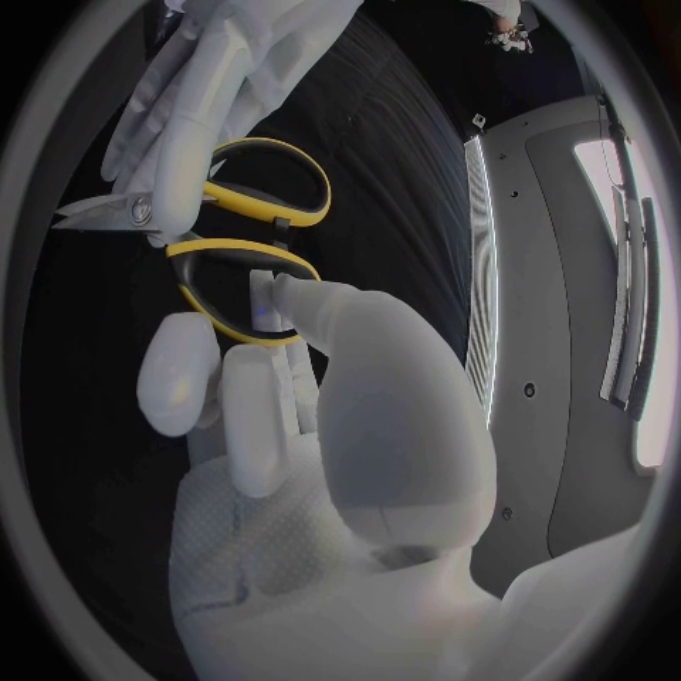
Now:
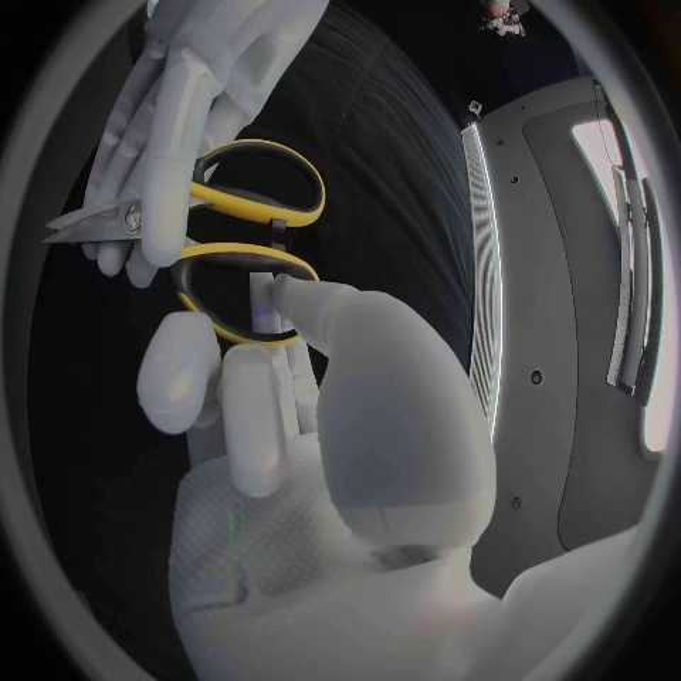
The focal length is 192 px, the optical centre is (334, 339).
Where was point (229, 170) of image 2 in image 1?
[234, 168]
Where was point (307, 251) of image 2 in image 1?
[308, 252]
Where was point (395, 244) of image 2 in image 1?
[394, 251]
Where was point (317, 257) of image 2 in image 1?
[317, 258]
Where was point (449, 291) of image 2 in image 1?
[445, 300]
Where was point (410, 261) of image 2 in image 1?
[408, 268]
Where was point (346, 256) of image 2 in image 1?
[346, 259]
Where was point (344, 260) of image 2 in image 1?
[343, 263]
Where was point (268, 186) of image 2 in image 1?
[272, 184]
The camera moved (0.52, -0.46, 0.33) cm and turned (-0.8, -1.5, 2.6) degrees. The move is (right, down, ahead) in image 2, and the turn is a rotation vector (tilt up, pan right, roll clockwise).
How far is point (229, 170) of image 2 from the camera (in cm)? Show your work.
In image 1: (234, 168)
Lens distortion: too large to triangulate
Depth by eye ≈ 38.8 cm
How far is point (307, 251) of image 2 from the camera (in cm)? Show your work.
In image 1: (308, 252)
Lens distortion: too large to triangulate
Depth by eye ≈ 51.8 cm
